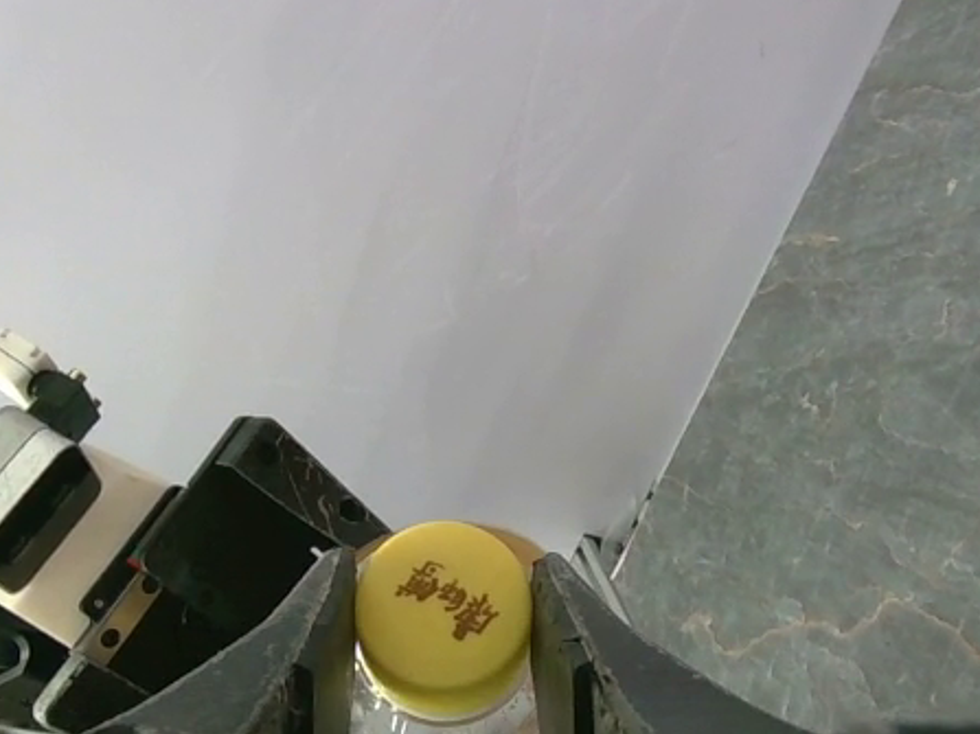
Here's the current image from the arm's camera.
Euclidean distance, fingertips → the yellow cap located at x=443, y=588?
around 1.1 centimeters
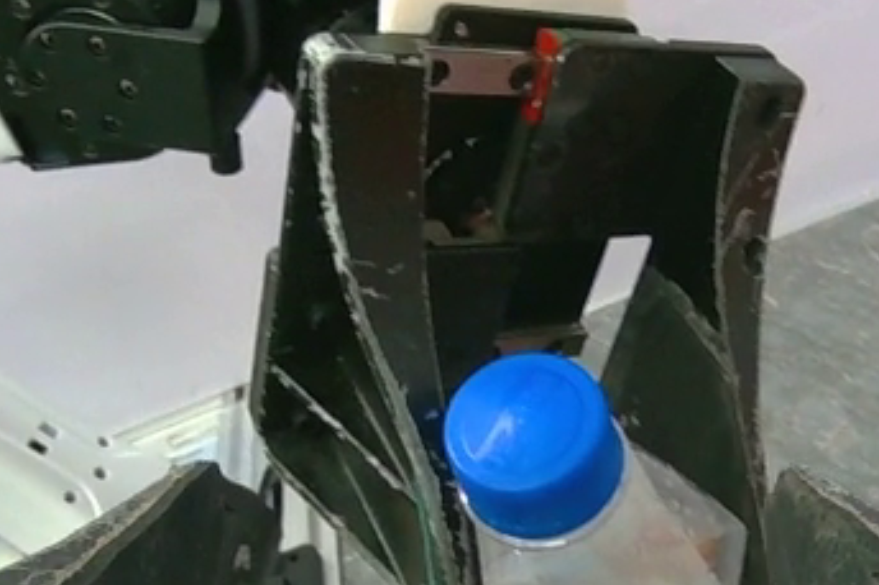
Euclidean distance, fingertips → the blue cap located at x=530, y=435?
around 2.3 centimeters
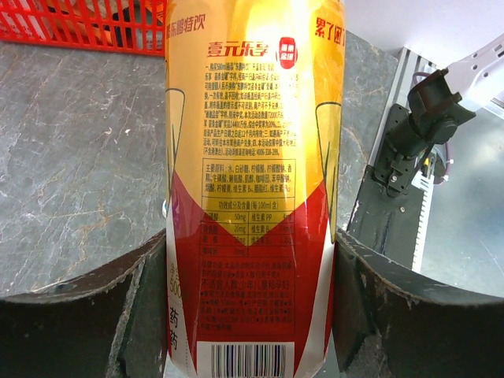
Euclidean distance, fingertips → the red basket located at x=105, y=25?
around 44.9 centimeters
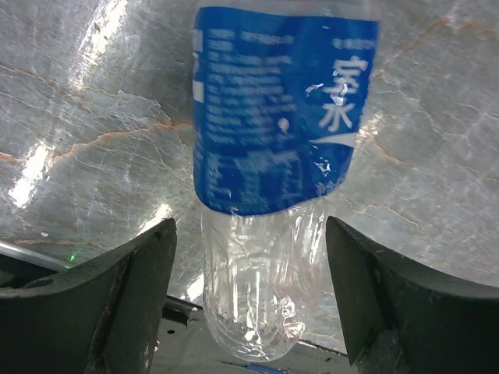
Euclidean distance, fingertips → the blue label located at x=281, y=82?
around 7.9 centimeters
